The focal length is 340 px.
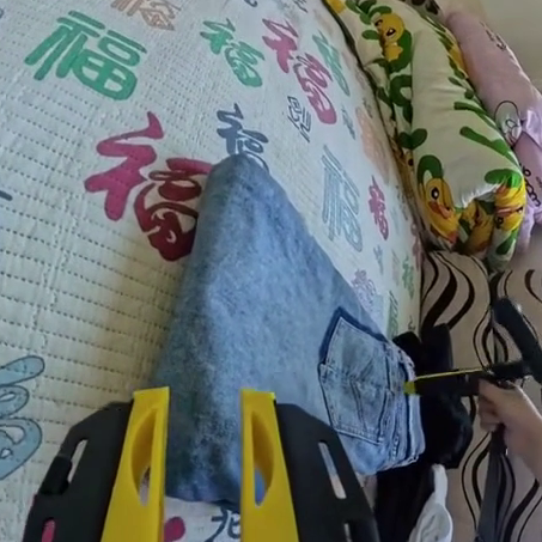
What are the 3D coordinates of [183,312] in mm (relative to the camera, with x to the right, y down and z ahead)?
(-60, 27, 226)

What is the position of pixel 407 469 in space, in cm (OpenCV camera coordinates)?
(28.4, 35.5, 55.2)

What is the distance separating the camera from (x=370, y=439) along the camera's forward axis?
410 millimetres

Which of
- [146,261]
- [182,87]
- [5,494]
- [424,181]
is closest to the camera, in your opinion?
[5,494]

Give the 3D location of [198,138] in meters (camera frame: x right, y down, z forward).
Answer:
(-0.065, -0.134, 0.327)

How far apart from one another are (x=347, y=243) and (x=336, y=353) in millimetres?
225

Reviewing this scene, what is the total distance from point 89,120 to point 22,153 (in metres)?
0.06

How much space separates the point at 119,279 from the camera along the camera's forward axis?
0.751ft

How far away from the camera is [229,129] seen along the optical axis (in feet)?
1.21

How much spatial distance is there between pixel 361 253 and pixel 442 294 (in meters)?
0.52

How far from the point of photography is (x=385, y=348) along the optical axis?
0.50m

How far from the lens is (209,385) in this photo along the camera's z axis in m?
0.21

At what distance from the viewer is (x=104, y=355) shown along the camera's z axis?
20.6 centimetres

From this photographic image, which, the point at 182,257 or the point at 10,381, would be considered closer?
the point at 10,381

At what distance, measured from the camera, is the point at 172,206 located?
0.930 ft

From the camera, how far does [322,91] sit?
640 mm

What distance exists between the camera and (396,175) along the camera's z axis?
1004mm

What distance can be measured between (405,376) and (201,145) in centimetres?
43.9

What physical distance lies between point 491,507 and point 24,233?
1.14 metres

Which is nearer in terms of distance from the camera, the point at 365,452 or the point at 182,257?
the point at 182,257

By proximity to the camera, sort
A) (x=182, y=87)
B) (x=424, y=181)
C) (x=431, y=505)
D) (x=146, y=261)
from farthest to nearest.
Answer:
1. (x=424, y=181)
2. (x=431, y=505)
3. (x=182, y=87)
4. (x=146, y=261)

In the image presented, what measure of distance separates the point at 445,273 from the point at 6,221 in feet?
3.63
